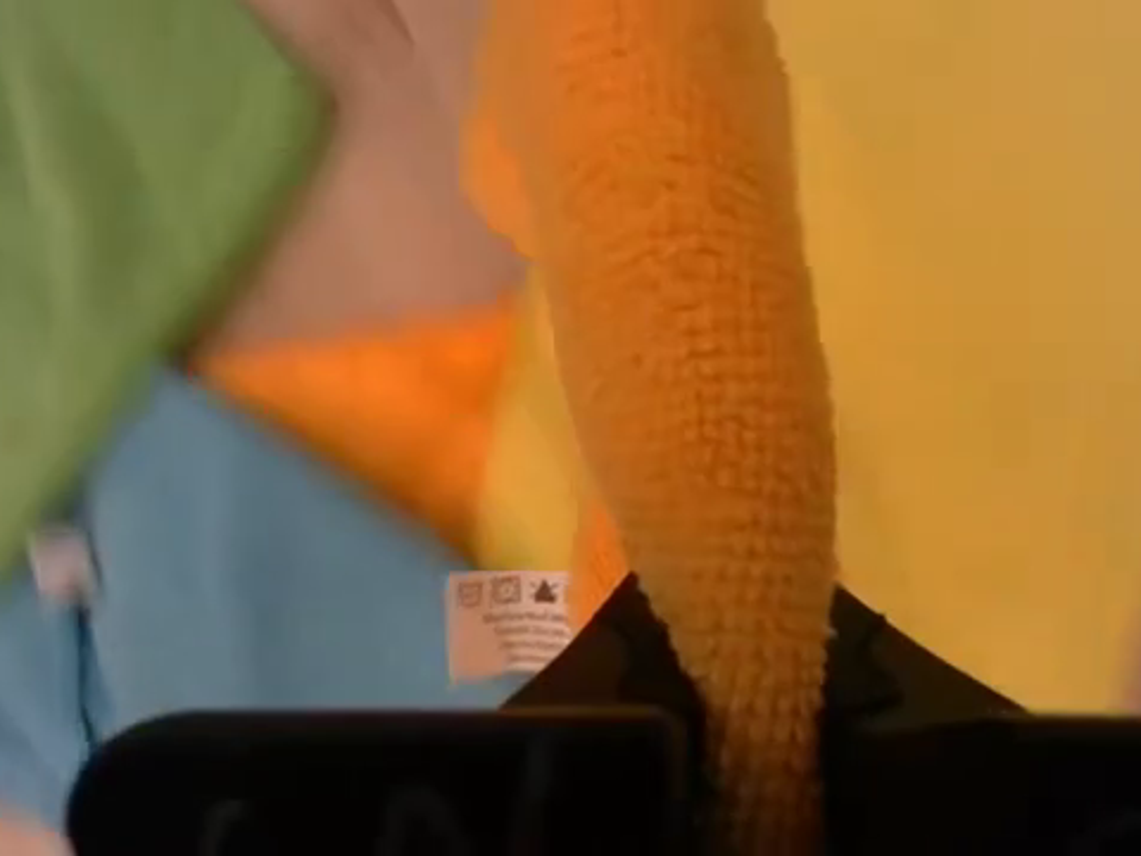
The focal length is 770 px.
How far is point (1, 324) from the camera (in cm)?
26.2
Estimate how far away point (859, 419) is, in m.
0.220
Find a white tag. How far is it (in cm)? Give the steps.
Position in the image: (509, 607)
Edges: (448, 628), (567, 618)
Size in the image = √((567 - 448)² + (628 - 618)²) = 119 px
Physical size ≈ 3.4 cm
Depth = focal length · physical size / size in the image = 770 · 3.4 / 119 = 22.0 cm
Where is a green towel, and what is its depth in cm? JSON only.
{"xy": [108, 120], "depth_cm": 25.4}
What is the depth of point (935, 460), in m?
0.217
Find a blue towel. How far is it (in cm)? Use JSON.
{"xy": [265, 609], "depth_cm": 23.1}
